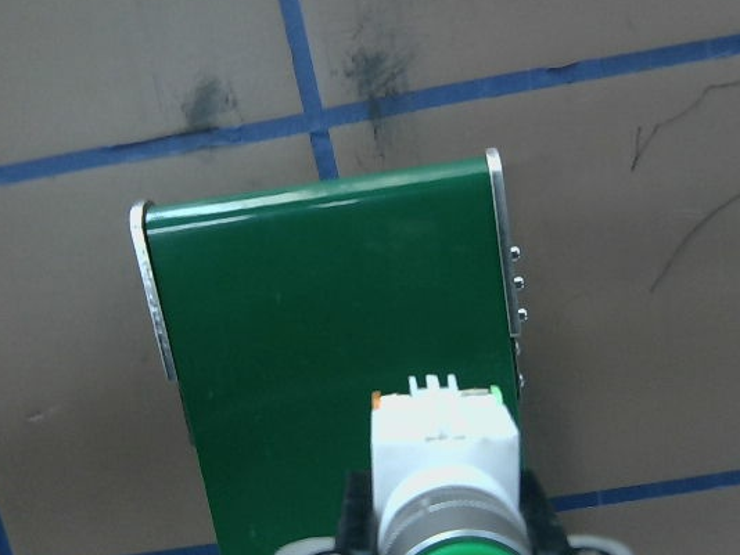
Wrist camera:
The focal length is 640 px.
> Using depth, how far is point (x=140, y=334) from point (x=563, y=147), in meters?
0.254
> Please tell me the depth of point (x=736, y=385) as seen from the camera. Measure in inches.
14.0
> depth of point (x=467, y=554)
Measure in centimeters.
11.4
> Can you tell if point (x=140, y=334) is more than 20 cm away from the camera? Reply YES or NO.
YES.
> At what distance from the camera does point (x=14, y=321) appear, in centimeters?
36.8
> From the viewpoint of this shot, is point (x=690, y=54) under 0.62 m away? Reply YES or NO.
YES.
